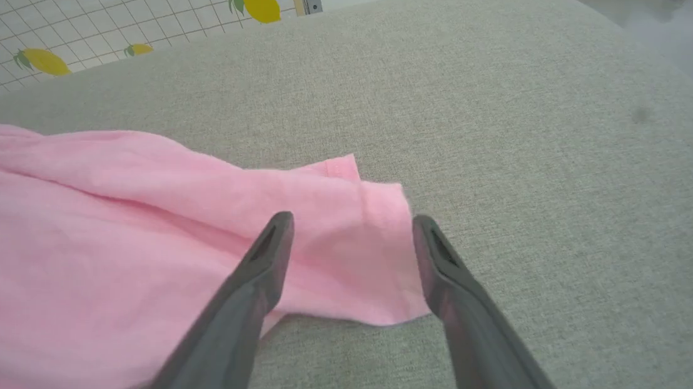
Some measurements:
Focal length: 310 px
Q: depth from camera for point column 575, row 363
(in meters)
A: around 0.126 m
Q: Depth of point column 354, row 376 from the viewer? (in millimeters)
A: around 132 mm
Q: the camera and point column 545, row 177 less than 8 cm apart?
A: no
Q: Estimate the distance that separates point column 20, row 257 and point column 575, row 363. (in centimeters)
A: around 26.2 cm
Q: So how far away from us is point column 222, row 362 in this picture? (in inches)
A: around 2.4 in
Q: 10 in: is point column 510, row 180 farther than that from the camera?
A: no
